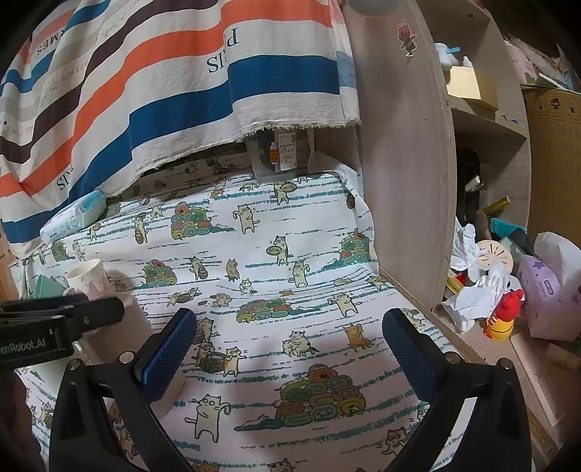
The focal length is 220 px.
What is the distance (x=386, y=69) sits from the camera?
0.665 ft

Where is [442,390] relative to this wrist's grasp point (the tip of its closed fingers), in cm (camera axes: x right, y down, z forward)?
(4.8, 1.0, -8.2)

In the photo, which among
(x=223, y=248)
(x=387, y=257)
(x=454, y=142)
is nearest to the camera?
(x=454, y=142)

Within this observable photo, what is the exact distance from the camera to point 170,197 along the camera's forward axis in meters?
0.405

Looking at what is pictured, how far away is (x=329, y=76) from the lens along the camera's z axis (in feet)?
0.847

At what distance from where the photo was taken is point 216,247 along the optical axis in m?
0.376

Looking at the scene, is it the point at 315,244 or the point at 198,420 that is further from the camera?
the point at 315,244

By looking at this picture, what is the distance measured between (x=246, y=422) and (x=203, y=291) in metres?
0.249

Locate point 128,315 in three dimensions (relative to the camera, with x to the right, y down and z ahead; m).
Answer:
(-0.124, 0.053, 0.131)

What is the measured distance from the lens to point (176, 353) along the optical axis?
8.1 cm

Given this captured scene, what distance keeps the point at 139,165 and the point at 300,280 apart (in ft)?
1.124

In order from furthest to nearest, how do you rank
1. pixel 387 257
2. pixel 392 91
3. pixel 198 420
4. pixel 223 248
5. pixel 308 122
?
pixel 223 248 → pixel 387 257 → pixel 308 122 → pixel 392 91 → pixel 198 420

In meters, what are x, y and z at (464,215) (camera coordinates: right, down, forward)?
(0.322, -0.055, 0.319)

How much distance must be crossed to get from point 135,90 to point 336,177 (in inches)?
15.34

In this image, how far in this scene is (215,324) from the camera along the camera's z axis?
0.897ft

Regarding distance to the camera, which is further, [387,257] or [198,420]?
[387,257]

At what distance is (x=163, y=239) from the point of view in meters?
0.350

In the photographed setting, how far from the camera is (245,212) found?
0.362 m

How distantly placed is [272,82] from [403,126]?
18.0cm

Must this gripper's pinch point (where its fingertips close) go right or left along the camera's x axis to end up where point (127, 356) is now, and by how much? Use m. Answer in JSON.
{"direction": "left", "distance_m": 0.065}

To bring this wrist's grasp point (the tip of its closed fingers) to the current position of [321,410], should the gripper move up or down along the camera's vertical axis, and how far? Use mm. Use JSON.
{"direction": "down", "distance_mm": 101}

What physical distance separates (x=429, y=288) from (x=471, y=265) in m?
0.069

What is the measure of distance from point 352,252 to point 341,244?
0.026 metres

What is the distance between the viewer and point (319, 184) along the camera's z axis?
36.9cm

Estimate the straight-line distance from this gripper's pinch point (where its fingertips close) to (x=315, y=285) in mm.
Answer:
253

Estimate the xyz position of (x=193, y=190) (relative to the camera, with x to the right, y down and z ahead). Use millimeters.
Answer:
(-197, -112, 412)

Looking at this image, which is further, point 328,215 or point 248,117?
point 328,215
